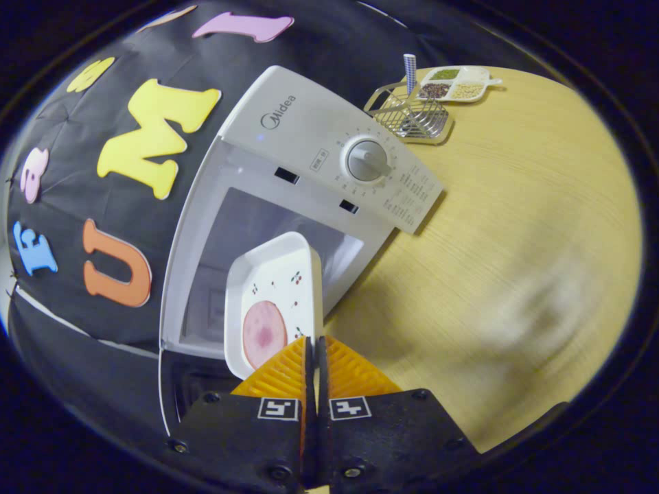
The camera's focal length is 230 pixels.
Estimate the distance between the camera and the spot at pixel (351, 354). Answer in millimetres. A rough figure will do. Answer: Approximately 113 mm
The spot at pixel (277, 324) and the spot at pixel (432, 129): which of them is farther from the lens? Answer: The spot at pixel (432, 129)
I'd like the distance from the camera to the spot at pixel (189, 153). Answer in millimetres. A rough figure will do. Answer: Approximately 424 mm
Quick one: depth of the spot at pixel (452, 123) (millimetres)? A rough figure will do. Answer: Approximately 253 mm
Looking at this photo, what's the depth of the spot at pixel (419, 205) (millimetres)? A rough figure will do. Answer: Approximately 232 mm
